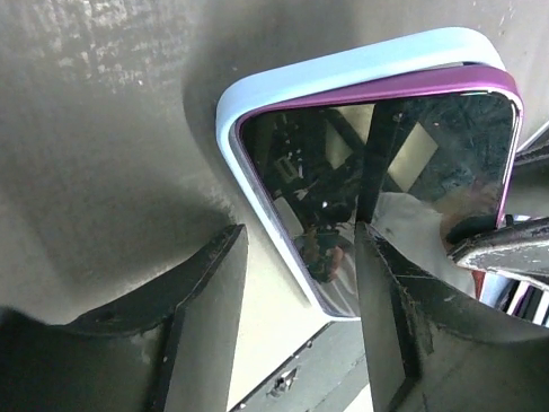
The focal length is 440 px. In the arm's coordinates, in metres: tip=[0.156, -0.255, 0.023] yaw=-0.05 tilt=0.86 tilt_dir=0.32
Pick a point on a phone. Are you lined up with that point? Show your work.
Phone: at (392, 142)
Going straight down, the gripper lands at: (297, 234)
Offset right in the picture ≈ 0.010 m
Offset up in the picture ≈ 0.042 m
Picture right, in the arm's axes = (cos(yaw), sin(yaw)) = (cos(-0.05), sin(-0.05)) = (0.999, -0.050)
Picture up, in the arm's axes = (-sin(yaw), cos(yaw)) = (0.050, 0.999)
Move = offset right * picture right + offset up * picture up = 0.010 * (0.999, -0.050) + 0.042 * (0.050, 0.999) = (0.012, 0.041) m
Target = tip + move = (0.156, -0.255) + (0.012, 0.041) = (0.168, -0.214) m
Length of the move = sqrt(0.012^2 + 0.041^2) = 0.043 m
Lined up (within 0.02 m)? 0.043 >= 0.02, so no
